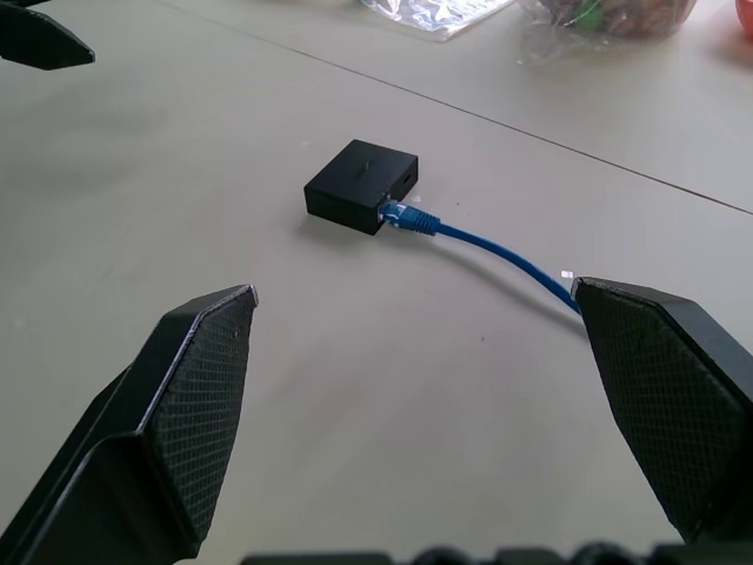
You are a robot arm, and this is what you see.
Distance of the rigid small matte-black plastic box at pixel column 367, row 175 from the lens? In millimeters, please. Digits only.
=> 257
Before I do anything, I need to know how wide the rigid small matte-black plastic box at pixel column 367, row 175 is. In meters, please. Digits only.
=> 0.05
